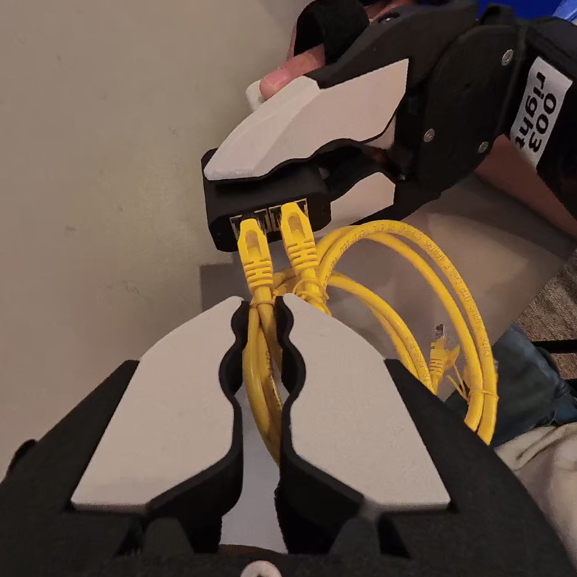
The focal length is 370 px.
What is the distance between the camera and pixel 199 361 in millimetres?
91

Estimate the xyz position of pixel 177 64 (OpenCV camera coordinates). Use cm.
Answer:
(-8.2, -15.7, 28.2)

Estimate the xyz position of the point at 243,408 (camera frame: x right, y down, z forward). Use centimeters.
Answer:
(-3.3, 8.5, 25.0)

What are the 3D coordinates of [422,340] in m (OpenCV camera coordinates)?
(0.104, 0.044, 0.299)

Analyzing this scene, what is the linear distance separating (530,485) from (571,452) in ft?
0.15

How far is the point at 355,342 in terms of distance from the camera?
10.1 centimetres

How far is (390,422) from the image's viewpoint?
0.251 ft

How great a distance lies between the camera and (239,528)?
0.23 metres

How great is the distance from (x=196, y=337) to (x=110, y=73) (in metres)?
0.25

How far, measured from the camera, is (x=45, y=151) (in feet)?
0.80

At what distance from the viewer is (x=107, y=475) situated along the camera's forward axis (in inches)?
2.42

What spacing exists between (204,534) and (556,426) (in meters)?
0.37

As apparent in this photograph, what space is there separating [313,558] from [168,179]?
0.26 m

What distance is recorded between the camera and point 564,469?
0.31m

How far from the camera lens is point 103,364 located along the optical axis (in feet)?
0.75

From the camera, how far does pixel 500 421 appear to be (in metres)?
0.39
